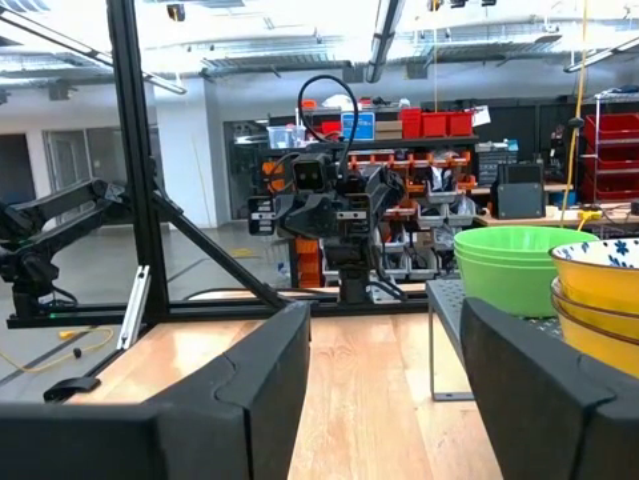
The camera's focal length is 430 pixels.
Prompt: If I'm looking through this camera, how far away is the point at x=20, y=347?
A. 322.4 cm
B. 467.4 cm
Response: A

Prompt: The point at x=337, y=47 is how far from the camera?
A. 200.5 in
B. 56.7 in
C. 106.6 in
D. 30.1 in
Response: A

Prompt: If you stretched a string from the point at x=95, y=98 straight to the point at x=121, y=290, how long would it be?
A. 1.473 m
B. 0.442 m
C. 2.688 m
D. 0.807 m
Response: C

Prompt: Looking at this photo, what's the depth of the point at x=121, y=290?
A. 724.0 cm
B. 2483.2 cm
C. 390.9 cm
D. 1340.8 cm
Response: C

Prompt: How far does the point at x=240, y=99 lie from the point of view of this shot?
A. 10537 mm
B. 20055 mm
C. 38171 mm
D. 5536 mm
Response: D

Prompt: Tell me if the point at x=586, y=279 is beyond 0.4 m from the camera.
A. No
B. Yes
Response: A

